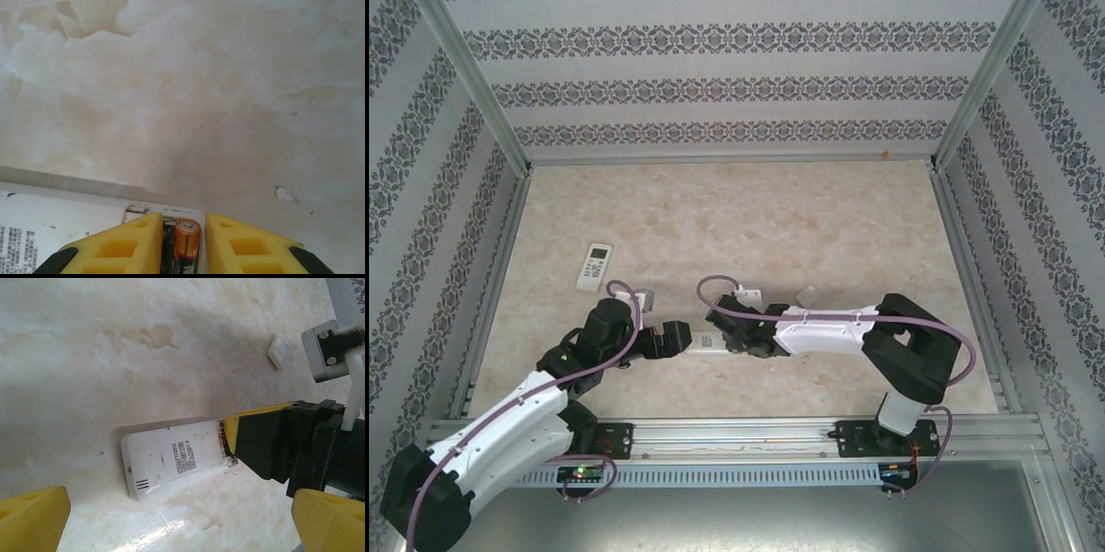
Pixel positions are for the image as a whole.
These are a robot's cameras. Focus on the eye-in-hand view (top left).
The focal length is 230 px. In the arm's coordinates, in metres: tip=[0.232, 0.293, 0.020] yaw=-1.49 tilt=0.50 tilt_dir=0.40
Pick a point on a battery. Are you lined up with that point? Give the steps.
Battery: pixel (186, 244)
Going straight down, the gripper lands at: (184, 224)
Offset right in the image ≈ 0.003 m
Offset up in the image ≈ -0.005 m
Image right, in the arm's axes = (cos(yaw), sin(yaw)) = (cos(-1.49), sin(-1.49)) = (0.081, -0.997)
Image up, in the arm's axes = (-sin(yaw), cos(yaw)) = (0.997, 0.081)
Move = offset right × image right + offset up × image up = 0.003 × (0.081, -0.997) + (-0.005) × (0.997, 0.081) = (-0.005, -0.003) m
Target = tip + move = (0.232, 0.293) + (-0.005, -0.003) = (0.227, 0.290) m
Distance to move = √((-0.005)² + (-0.003)²) = 0.006 m
Lined up (within 0.02 m)? 0.006 < 0.02, so yes
